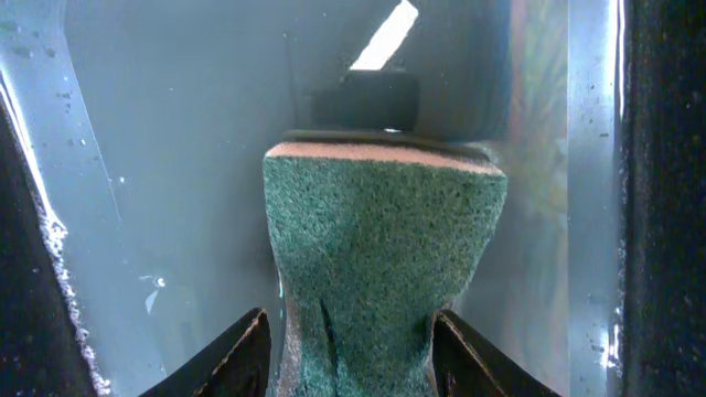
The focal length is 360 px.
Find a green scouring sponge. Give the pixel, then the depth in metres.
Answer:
[380, 254], 0.081 metres

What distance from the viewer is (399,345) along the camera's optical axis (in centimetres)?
8.7

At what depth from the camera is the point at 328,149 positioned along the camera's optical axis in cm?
8.3

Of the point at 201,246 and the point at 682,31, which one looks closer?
the point at 682,31

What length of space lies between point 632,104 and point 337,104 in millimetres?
76

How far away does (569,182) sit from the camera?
100 mm

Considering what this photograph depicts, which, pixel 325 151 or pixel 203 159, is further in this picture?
pixel 203 159

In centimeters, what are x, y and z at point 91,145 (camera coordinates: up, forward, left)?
(1.5, 10.0, 7.3)

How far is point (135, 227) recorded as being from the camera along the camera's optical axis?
10.6 cm

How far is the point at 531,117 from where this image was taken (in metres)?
0.097

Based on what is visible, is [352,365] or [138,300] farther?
[138,300]

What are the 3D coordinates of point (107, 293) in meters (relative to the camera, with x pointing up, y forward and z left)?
(-0.030, 0.111, 0.076)

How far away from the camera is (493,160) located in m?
0.099

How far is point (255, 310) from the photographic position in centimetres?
9.2

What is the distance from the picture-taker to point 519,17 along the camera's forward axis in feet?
0.298

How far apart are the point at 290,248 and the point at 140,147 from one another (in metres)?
0.055

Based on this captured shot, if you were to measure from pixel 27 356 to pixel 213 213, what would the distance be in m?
0.067

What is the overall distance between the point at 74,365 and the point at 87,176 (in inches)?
2.43
